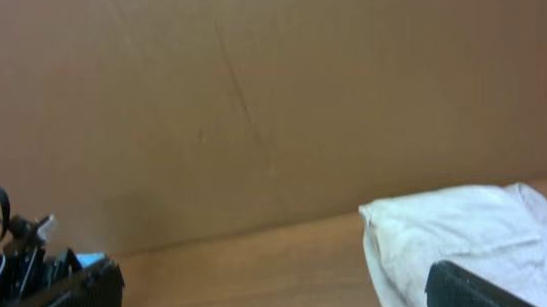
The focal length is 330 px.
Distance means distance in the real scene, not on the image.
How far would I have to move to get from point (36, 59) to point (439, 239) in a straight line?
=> 72 cm
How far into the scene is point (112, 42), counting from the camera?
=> 53 cm
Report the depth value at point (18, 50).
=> 54 cm
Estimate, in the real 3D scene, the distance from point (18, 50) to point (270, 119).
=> 44 cm
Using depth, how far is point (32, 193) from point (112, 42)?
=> 42 cm
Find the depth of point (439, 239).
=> 50 cm
